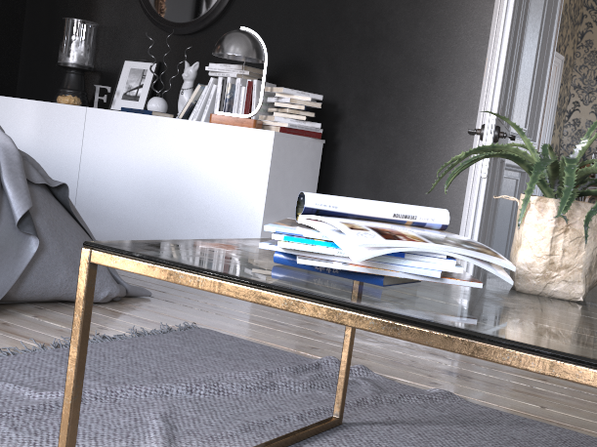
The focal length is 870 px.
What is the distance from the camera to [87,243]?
1575mm

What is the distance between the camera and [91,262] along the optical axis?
61.7 inches

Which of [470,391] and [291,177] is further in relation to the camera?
[291,177]

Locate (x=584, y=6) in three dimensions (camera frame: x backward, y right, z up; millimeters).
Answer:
(-11863, 3968, 3013)

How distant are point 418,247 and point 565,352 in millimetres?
369

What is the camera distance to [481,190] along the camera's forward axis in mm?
3878

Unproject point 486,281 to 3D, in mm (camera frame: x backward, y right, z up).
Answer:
(-1801, 393, -122)

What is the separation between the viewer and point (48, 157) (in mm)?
5850

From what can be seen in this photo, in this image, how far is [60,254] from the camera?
3677mm

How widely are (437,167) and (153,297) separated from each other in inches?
74.2

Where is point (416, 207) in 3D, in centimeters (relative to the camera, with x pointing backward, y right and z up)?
(-170, 23, 3)

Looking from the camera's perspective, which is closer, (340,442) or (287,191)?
(340,442)

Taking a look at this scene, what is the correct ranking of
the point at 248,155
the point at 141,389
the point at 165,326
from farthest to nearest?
the point at 248,155 → the point at 165,326 → the point at 141,389

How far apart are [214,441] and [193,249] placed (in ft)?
2.56

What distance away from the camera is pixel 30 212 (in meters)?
3.63

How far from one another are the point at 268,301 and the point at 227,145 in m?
3.77

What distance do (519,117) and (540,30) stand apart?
57 centimetres

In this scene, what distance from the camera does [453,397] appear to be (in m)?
2.99

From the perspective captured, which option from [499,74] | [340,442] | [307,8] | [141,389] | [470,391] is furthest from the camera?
[307,8]

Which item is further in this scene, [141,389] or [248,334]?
[248,334]

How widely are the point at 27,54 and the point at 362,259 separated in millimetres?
6108

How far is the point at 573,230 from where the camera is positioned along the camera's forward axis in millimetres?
1642

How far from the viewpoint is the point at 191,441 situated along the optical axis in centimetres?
223
